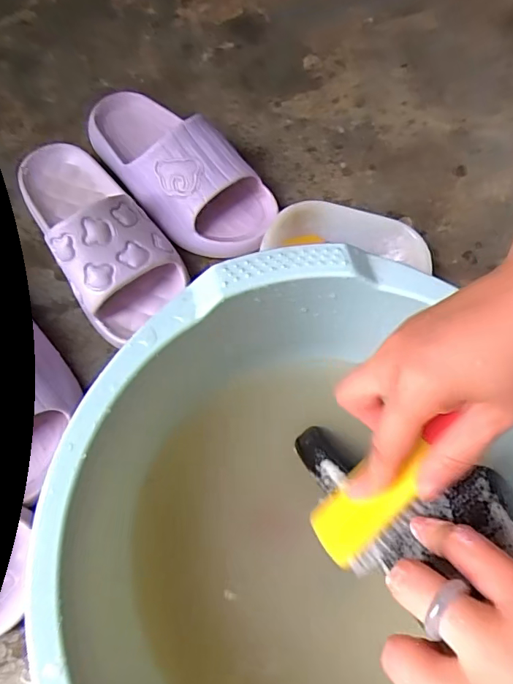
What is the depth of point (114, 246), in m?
0.448
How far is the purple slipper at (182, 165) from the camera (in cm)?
51.6
